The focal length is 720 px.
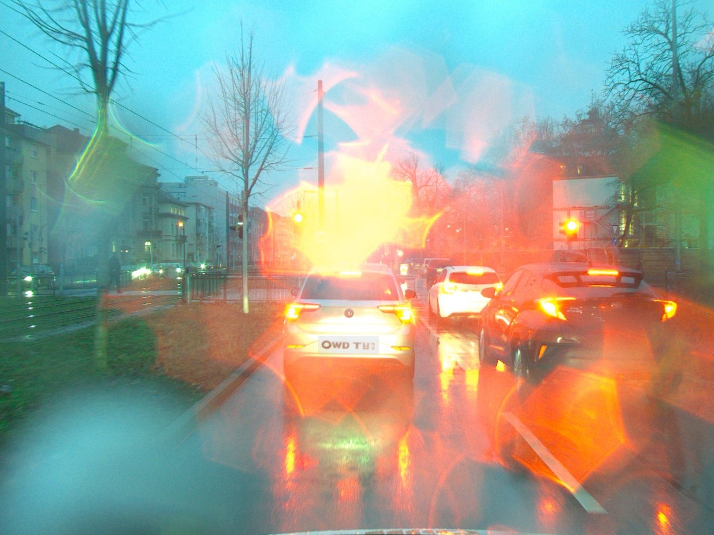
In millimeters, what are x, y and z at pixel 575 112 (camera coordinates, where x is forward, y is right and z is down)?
(17972, 5519, -3743)

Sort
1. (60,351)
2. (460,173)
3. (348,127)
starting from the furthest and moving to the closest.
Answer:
(348,127)
(460,173)
(60,351)

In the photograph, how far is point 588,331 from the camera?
7321 mm

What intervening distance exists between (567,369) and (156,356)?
6057 millimetres

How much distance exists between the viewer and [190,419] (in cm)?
640

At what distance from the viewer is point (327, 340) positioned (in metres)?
8.81

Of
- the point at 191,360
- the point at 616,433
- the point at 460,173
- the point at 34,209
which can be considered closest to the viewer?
the point at 616,433

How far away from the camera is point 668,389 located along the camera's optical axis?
24.6 feet

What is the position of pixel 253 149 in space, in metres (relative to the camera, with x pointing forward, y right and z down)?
(18.23, -2.60, -2.84)

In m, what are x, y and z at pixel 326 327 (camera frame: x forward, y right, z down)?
(8.85, -0.37, 0.70)

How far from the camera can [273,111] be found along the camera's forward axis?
18049 millimetres

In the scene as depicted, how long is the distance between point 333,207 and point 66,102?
2723cm

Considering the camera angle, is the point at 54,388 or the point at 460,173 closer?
the point at 54,388

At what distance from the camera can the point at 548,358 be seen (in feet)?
24.0

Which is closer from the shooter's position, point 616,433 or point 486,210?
point 616,433

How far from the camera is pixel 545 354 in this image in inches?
287

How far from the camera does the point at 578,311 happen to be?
740 cm

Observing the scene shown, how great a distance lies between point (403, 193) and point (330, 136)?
114 ft

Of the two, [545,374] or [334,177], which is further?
[334,177]

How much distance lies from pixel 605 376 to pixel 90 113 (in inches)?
251

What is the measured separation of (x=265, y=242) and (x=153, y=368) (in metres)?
25.8

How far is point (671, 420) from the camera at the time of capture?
24.1ft

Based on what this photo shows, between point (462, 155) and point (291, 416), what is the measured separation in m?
10.1
